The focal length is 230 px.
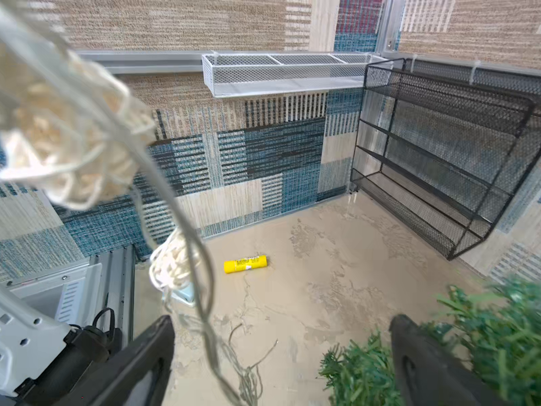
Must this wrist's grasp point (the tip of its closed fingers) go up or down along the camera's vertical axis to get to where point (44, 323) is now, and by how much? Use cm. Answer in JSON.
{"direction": "down", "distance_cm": 7.7}

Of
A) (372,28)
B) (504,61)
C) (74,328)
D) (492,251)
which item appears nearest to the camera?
(74,328)

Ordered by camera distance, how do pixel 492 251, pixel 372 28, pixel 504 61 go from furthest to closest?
pixel 372 28, pixel 492 251, pixel 504 61

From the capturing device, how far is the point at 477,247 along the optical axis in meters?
0.525

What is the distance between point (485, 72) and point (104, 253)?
0.911m

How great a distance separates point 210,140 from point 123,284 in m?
0.362

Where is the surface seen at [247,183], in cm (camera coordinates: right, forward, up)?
(-6.6, 67.1, 5.4)

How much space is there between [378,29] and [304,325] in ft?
2.331

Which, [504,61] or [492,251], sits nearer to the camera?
[504,61]

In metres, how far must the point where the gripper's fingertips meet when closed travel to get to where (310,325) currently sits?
0.392

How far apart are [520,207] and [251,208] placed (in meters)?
0.641

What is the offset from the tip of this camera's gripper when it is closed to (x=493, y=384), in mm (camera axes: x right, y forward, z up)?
(129, 35, -52)

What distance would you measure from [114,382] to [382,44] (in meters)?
0.783

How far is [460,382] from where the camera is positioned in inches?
2.36

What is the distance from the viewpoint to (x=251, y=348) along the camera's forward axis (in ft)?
1.354

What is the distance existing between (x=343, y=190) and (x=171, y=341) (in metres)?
0.847

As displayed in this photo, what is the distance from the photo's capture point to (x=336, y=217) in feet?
2.270

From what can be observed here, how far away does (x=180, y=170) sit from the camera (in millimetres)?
574

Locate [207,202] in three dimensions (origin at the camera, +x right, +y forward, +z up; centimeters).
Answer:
(-17.5, 64.8, 0.3)

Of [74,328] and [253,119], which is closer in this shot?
[74,328]

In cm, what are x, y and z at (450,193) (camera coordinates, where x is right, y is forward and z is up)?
(44.7, 53.9, 2.3)

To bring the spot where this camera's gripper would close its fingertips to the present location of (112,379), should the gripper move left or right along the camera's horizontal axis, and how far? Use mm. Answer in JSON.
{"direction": "left", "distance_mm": 50}

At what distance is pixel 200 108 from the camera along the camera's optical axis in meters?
0.522

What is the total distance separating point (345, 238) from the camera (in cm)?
62.3

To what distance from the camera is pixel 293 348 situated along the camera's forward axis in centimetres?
41.0

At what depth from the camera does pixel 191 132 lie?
540mm

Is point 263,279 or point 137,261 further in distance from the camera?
point 137,261
